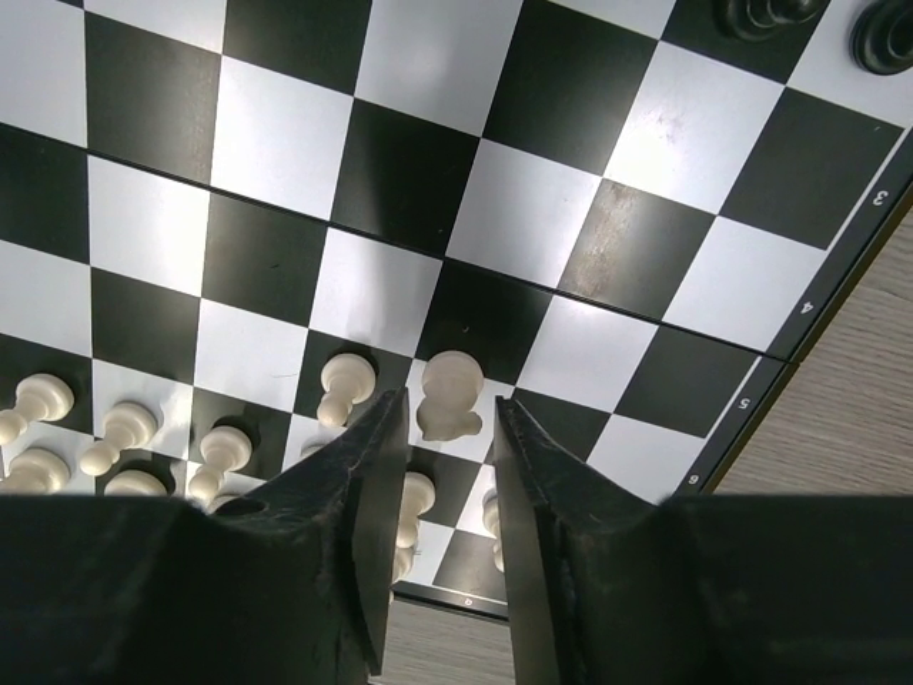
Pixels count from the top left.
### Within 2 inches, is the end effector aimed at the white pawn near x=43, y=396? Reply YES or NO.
NO

